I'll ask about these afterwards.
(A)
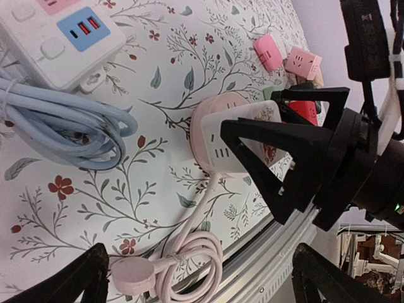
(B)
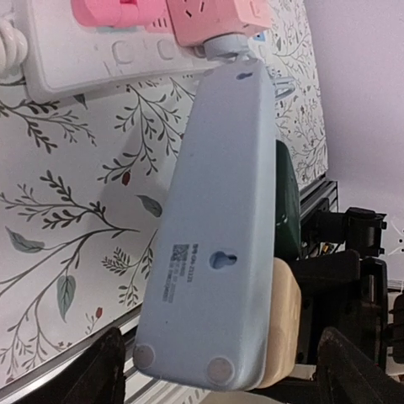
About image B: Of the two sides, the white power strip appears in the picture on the left.
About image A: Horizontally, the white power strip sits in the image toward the left.
